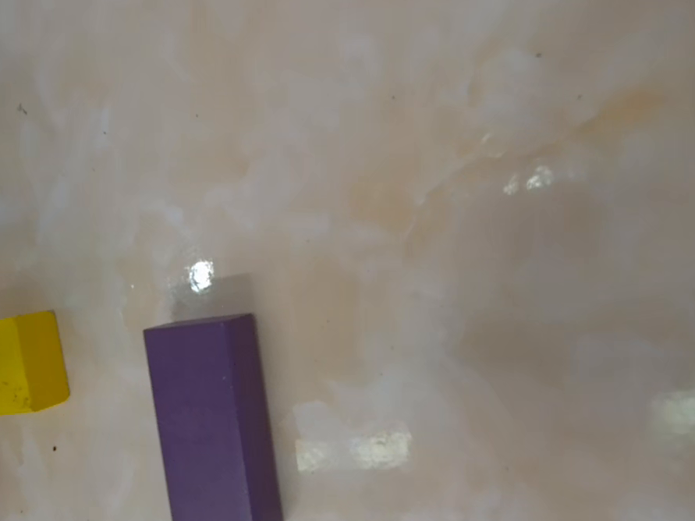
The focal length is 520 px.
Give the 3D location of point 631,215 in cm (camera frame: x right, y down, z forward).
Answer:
(6.4, -0.9, 12.3)

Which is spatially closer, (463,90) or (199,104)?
(463,90)

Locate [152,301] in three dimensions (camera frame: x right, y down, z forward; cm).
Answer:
(-6.3, 1.3, 16.5)

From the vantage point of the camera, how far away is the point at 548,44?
5.04 inches

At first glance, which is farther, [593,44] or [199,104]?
[199,104]

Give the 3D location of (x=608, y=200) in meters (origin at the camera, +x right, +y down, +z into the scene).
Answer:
(0.059, -0.012, 0.124)

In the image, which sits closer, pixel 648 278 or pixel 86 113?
pixel 648 278

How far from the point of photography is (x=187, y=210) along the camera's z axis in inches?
6.34

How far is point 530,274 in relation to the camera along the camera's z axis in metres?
0.130

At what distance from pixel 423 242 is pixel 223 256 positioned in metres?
0.060

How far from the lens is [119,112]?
0.168 metres

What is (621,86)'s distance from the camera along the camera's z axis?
0.123m

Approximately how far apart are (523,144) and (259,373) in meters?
0.091

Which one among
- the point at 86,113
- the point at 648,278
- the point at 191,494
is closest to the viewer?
the point at 648,278

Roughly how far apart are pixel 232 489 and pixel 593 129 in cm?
12.5

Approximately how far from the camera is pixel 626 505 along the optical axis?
0.403 ft

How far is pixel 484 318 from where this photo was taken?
0.436 feet

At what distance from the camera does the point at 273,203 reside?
15.2cm

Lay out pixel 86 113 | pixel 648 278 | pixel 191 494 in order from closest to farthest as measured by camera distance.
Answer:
pixel 648 278 → pixel 191 494 → pixel 86 113

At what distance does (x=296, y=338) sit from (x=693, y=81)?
0.110 m

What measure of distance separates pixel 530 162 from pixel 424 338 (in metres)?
0.048

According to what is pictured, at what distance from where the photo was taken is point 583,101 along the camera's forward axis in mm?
126

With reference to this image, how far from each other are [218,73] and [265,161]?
1.12 inches
